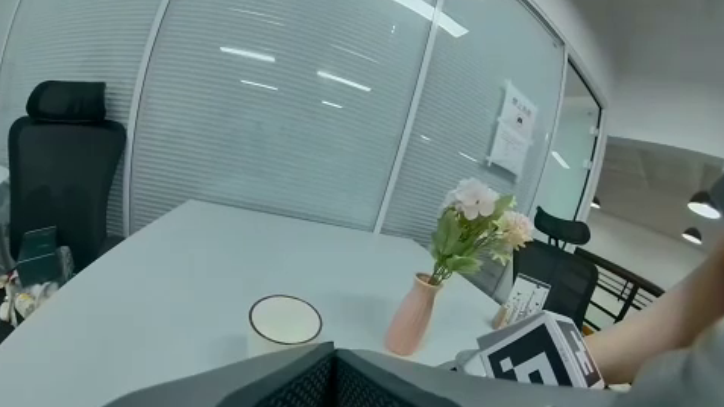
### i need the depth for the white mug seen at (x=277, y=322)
Its depth is about 0.246 metres.

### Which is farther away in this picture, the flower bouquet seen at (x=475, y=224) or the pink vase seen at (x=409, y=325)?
The pink vase is further away.

